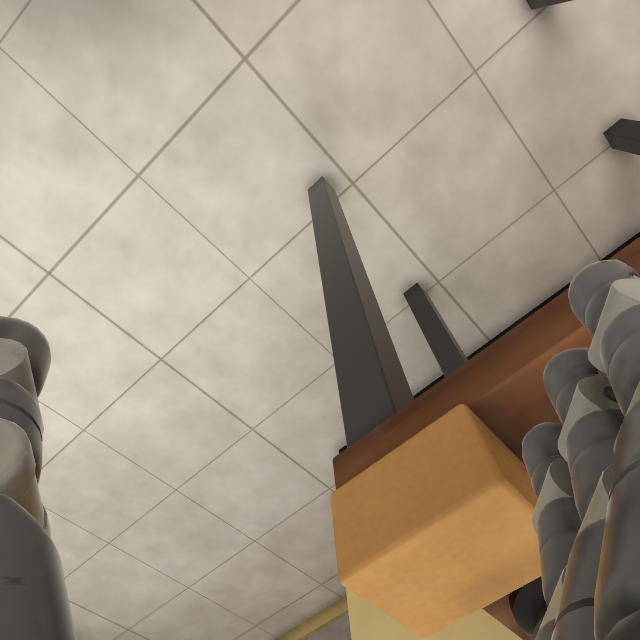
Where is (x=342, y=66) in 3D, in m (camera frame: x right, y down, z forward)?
(0.044, -0.493, 0.948)

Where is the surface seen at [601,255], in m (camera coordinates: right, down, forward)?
(0.673, -0.154, 1.165)

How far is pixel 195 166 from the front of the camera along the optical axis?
1.018 m

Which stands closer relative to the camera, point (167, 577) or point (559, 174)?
point (559, 174)

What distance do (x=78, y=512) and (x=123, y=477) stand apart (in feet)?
0.671

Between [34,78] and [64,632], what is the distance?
1.115 metres

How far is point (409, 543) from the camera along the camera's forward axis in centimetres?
23.3

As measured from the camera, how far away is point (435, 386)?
304 millimetres

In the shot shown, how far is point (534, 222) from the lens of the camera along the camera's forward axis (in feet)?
3.665

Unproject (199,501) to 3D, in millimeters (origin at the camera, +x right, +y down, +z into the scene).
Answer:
(-361, 544, 1461)

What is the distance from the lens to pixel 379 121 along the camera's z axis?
0.998 metres

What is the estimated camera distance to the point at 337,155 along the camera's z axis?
1.024 meters

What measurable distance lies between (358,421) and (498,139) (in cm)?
88.7

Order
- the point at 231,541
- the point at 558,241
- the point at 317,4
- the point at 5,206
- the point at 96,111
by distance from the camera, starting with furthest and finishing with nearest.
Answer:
1. the point at 231,541
2. the point at 558,241
3. the point at 5,206
4. the point at 96,111
5. the point at 317,4

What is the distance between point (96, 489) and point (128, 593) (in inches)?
18.96

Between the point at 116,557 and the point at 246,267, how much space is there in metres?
1.088

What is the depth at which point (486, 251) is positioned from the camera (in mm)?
1143

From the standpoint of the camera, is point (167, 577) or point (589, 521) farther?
point (167, 577)

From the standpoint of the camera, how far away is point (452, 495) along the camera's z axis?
23.0 centimetres

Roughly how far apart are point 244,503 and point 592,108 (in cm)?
135.5

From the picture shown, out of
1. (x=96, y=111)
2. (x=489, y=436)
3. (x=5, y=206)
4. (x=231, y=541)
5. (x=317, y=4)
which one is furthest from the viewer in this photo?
(x=231, y=541)

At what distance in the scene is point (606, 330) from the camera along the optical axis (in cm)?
11.8

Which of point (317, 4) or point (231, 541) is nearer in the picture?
point (317, 4)
